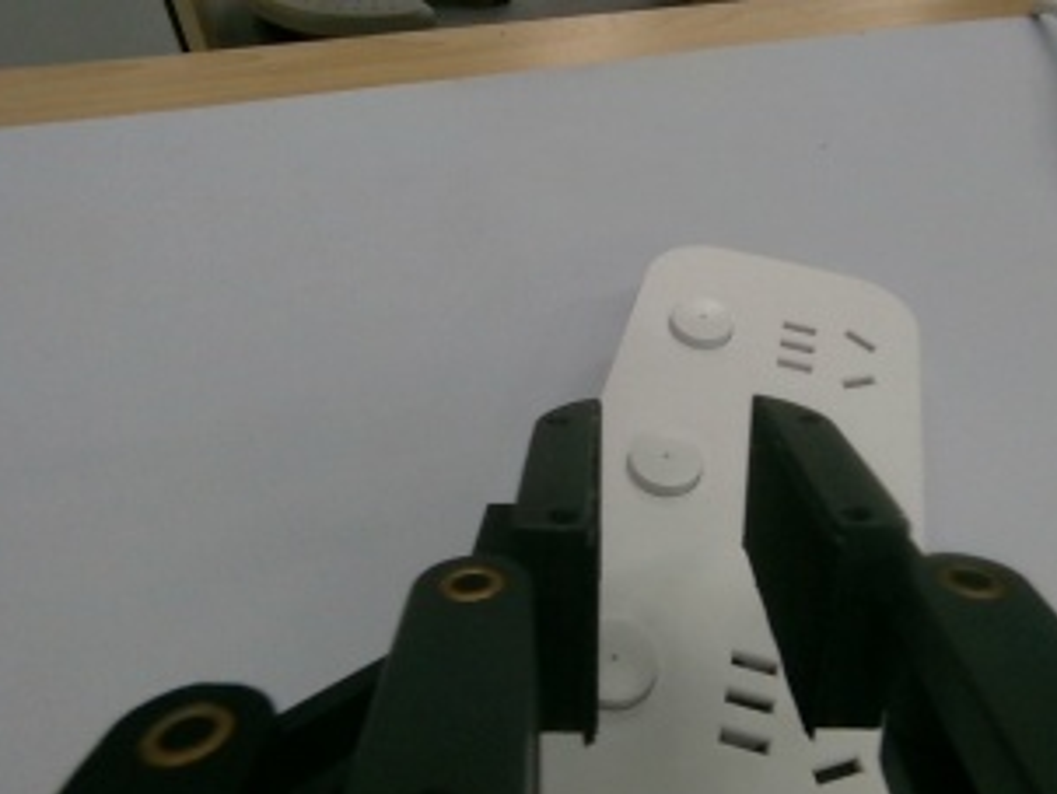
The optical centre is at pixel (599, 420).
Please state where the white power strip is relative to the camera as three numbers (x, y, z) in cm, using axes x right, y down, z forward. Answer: (1.6, 5.1, 11.2)
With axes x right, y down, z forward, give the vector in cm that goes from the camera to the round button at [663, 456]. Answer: (1.2, 0.7, 14.6)
